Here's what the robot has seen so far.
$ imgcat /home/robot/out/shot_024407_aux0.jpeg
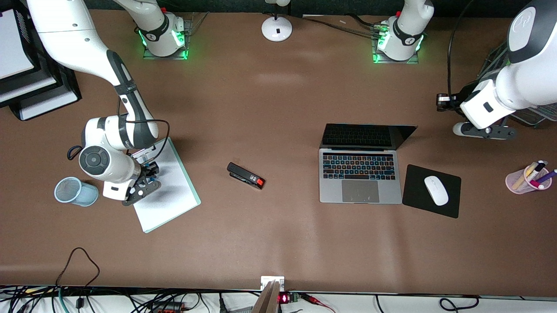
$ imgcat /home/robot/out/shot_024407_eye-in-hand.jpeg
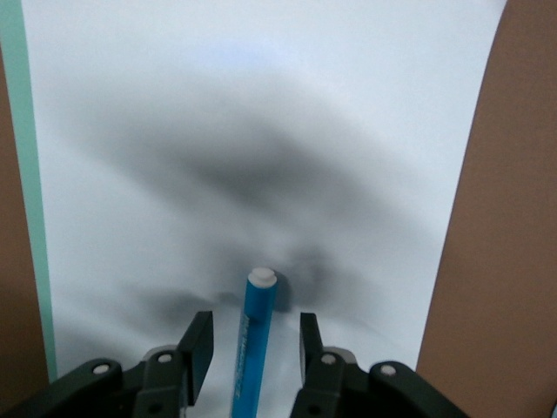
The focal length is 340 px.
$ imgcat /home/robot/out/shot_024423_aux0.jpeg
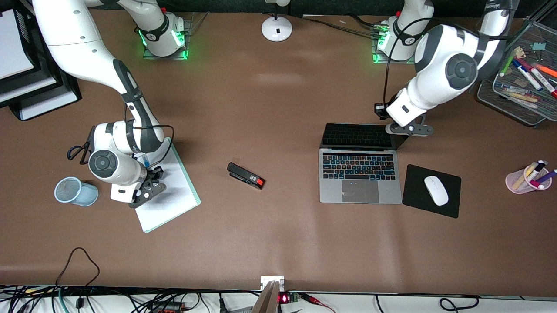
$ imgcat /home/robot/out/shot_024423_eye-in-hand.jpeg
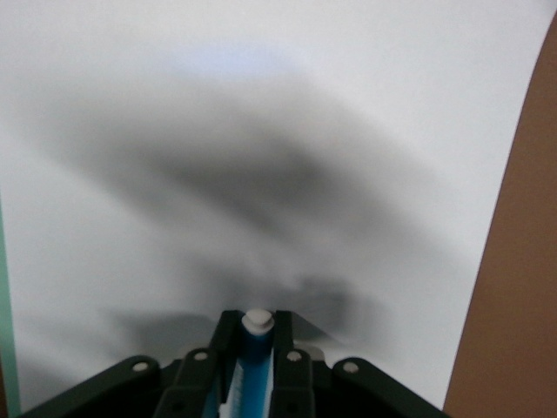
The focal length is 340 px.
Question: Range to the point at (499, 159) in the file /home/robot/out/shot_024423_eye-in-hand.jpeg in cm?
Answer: about 14.1 cm

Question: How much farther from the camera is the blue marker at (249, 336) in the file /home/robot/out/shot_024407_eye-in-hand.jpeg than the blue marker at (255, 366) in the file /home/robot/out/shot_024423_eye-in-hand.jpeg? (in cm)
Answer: 3.1 cm

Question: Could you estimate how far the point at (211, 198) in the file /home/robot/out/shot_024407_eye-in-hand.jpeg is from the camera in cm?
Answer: about 17.2 cm

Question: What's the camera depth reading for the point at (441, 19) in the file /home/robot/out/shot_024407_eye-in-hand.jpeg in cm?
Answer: about 15.2 cm

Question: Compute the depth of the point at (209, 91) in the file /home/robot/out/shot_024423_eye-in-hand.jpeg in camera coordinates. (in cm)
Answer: about 13.2 cm

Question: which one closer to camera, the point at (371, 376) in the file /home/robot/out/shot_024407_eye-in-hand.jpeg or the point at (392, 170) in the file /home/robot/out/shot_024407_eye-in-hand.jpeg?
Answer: the point at (371, 376) in the file /home/robot/out/shot_024407_eye-in-hand.jpeg

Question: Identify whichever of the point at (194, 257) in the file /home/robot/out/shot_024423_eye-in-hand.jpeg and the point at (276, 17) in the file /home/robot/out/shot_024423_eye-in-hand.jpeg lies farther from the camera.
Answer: the point at (194, 257) in the file /home/robot/out/shot_024423_eye-in-hand.jpeg

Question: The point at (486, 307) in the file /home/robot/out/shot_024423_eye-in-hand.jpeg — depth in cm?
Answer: about 16.0 cm

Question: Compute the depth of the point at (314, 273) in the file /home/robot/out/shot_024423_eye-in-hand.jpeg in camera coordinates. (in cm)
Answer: about 15.2 cm

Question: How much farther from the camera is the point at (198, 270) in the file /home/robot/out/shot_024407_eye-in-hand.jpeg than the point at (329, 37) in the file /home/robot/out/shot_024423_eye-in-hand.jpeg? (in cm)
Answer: 5.5 cm

